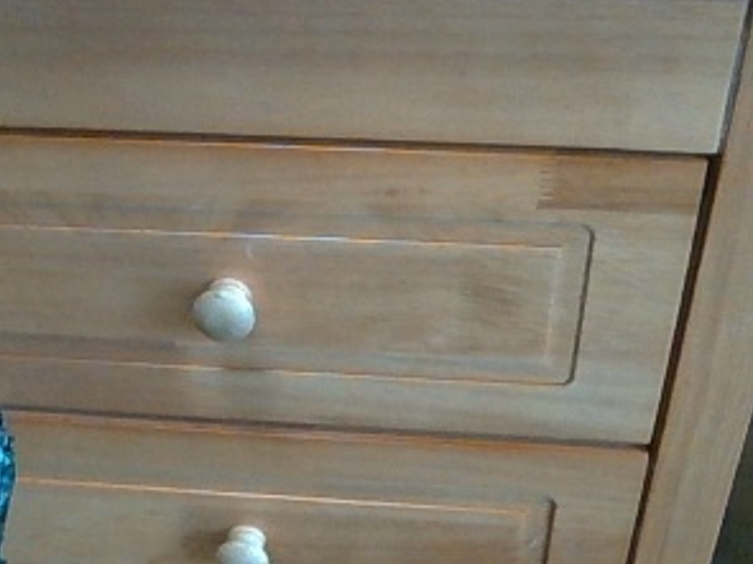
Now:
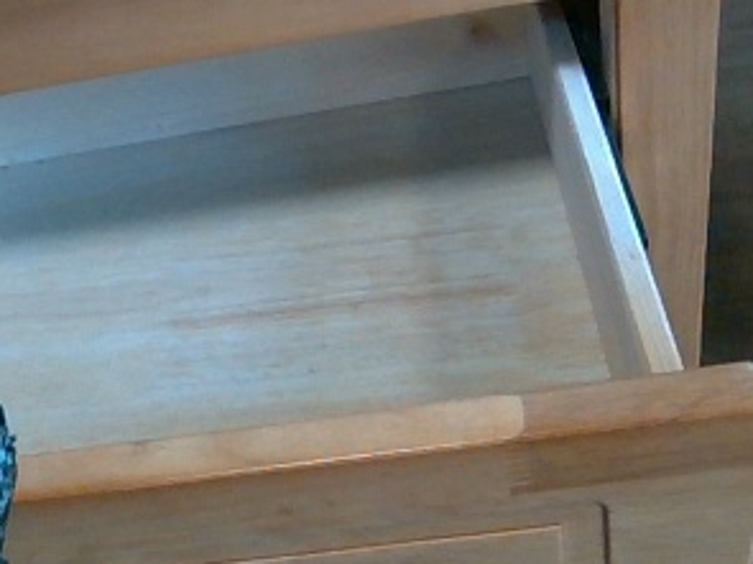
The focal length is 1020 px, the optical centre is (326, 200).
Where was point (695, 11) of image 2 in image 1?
out of view
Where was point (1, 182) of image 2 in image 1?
hidden
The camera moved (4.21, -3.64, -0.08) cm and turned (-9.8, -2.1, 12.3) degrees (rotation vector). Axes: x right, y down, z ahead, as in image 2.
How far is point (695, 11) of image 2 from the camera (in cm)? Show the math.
In image 1: out of view, so can't triangulate
Depth ≈ 36.0 cm
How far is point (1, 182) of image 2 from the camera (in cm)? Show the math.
In image 1: hidden, so can't triangulate
Depth ≈ 52.5 cm
